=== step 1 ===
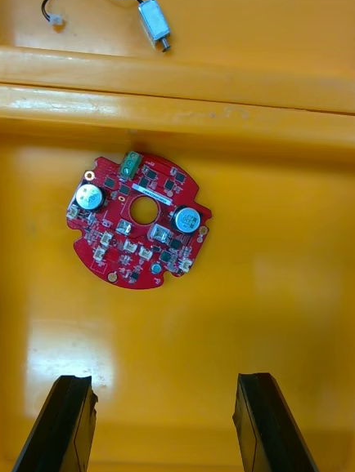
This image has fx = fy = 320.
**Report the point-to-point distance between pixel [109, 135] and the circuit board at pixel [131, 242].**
2.8 inches

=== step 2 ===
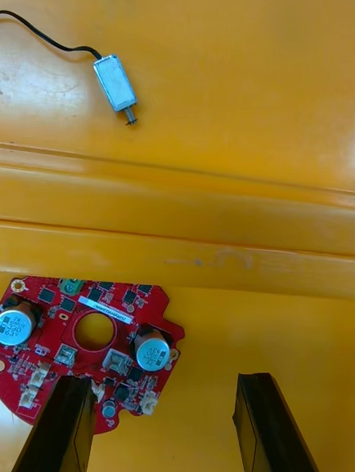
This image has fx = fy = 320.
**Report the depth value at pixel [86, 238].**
3.5 inches

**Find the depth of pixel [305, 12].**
5.8 inches

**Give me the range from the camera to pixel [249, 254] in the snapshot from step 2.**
3.9 inches

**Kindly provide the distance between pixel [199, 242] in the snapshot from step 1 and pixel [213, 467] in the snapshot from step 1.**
7.9 inches

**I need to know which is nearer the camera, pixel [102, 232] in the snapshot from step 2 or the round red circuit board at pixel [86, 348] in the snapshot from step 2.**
Pixel [102, 232] in the snapshot from step 2

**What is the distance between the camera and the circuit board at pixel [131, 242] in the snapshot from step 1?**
8.4 inches

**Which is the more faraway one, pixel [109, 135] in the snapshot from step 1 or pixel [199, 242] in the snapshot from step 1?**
Pixel [199, 242] in the snapshot from step 1

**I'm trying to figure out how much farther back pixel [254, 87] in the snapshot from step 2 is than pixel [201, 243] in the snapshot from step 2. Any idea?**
2.2 inches

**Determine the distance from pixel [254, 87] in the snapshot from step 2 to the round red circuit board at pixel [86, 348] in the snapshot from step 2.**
5.9 inches

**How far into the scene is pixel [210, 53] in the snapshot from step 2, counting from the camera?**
5.7 inches

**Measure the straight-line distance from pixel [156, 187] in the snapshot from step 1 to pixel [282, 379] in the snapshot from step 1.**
7.2 inches

